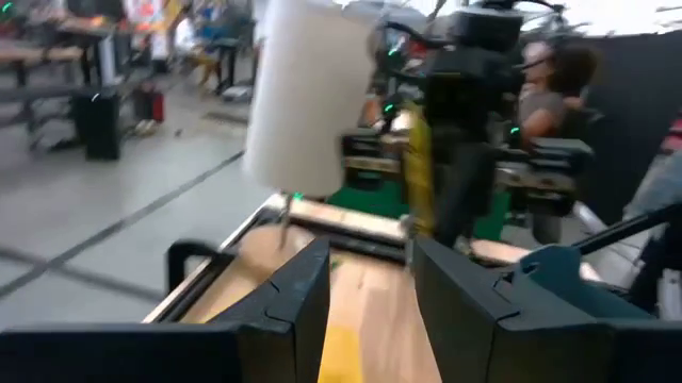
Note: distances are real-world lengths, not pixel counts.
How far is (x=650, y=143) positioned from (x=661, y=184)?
1.369 feet

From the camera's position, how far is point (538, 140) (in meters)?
0.25

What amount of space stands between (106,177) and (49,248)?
1.06m

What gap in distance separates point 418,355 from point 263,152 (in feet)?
1.17

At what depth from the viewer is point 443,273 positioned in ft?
0.26

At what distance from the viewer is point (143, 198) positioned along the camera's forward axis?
2542mm

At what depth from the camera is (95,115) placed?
2.92 m

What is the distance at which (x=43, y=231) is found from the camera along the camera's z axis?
2.00 m

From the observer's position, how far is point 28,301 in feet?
5.00

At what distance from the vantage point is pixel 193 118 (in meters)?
4.69

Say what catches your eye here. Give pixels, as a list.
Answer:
- crayon (417, 175)

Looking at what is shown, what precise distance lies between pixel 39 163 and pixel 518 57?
3671 millimetres

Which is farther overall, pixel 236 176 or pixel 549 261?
pixel 236 176

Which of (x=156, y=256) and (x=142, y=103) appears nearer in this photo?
(x=156, y=256)

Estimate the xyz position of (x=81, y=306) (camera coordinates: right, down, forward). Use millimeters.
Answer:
(-1177, 508, 1535)

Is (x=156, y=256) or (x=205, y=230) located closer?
(x=156, y=256)

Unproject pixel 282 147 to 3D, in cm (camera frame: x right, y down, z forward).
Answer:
(-8.2, -6.4, 47.2)

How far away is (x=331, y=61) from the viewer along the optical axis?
0.43m
